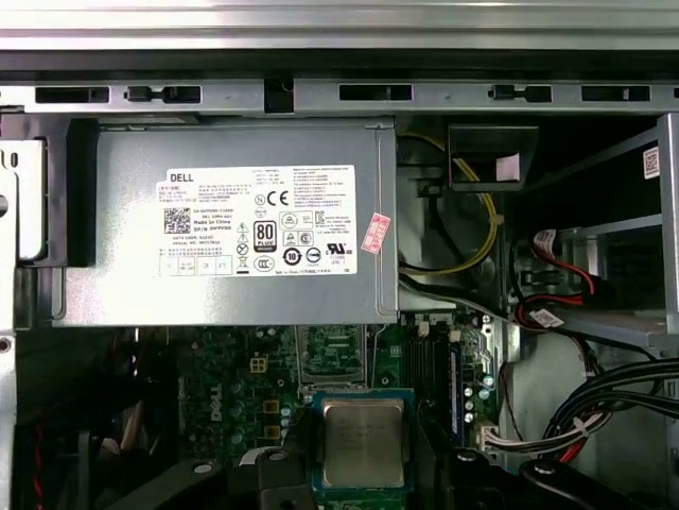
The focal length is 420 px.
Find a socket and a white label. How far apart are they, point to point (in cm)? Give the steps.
Socket: pixel (330, 351), depth ~ 30.2 cm
White label: pixel (233, 217), depth ~ 16.3 cm
Offset in the image plane ~ 8.9 cm
Depth offset = 30.2 - 16.3 = 13.9 cm
Straight-line distance = sqrt(offset in the image plane**2 + depth offset**2) = sqrt(8.9**2 + 13.9**2) = 16.5 cm
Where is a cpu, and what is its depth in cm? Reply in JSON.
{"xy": [364, 441], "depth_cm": 15.1}
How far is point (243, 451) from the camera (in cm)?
29.8
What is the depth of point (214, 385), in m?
0.300
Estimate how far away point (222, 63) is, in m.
0.151
